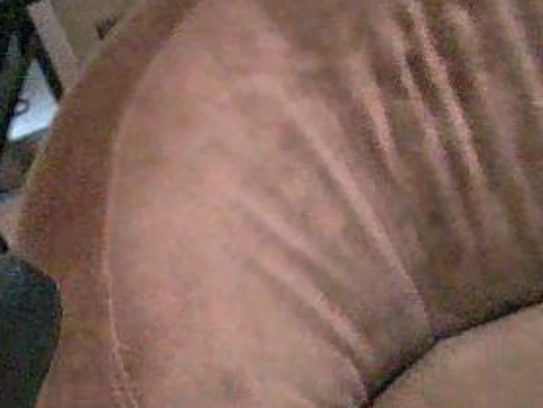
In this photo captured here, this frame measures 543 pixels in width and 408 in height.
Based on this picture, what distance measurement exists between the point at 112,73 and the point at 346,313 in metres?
0.250

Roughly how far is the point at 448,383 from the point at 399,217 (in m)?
0.142

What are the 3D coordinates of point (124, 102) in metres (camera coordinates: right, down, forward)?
(-0.103, -0.071, 0.552)

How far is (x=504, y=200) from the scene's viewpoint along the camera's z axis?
0.637 m

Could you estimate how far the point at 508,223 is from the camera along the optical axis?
643 mm

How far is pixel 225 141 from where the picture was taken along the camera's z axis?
55.8cm

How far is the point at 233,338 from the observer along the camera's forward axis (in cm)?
51.7

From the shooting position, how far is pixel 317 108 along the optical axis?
1.960 feet

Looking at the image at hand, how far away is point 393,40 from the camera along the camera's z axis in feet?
2.003

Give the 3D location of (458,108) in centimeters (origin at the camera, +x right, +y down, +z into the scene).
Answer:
(14.3, -7.3, 61.8)

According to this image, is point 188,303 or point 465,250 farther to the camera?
point 465,250

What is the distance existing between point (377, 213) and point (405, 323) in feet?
0.328

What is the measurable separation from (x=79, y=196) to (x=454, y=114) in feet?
0.959

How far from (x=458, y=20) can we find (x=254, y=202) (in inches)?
8.37

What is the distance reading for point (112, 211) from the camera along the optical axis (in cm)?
50.5

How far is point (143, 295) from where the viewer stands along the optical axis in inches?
19.18

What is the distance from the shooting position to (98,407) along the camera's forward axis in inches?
18.23

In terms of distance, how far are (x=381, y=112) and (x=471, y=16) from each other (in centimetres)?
9.9

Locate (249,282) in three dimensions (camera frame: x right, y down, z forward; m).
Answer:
(-0.016, 0.053, 0.539)
